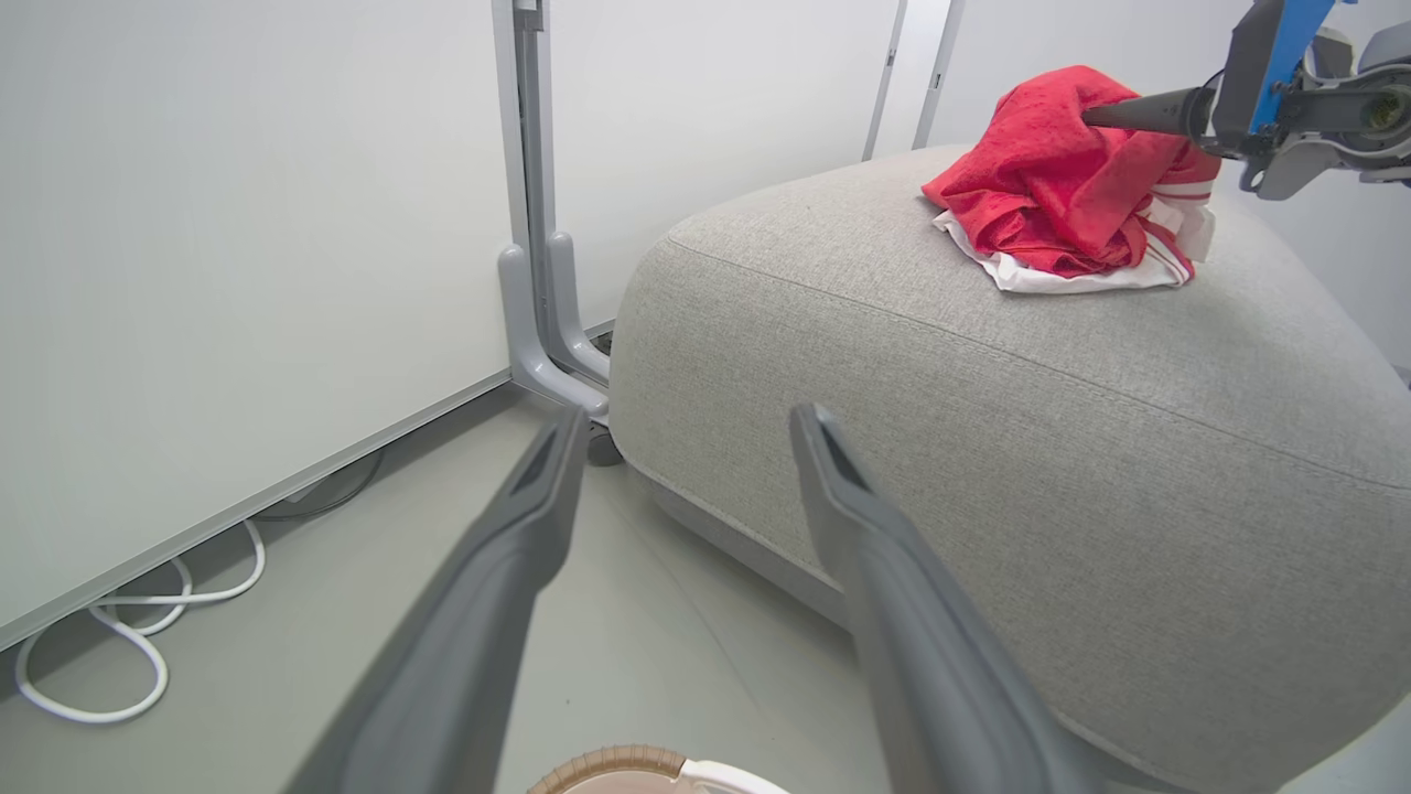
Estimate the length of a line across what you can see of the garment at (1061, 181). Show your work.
Actual size ≈ 16.5 cm
Edges: (992, 119), (1177, 284)
Apparent size = √((1177 - 992)² + (284 - 119)²) = 248 px
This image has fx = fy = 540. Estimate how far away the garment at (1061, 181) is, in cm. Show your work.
Distance from the camera = focal length × actual size / apparent size = 540 × 16.5 / 248 = 35.9 cm
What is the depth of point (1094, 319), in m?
0.318
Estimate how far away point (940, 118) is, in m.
1.326
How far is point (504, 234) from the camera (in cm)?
64.2
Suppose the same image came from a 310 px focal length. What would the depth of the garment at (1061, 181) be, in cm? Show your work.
Distance from the camera = focal length × actual size / apparent size = 310 × 16.5 / 248 = 20.6 cm
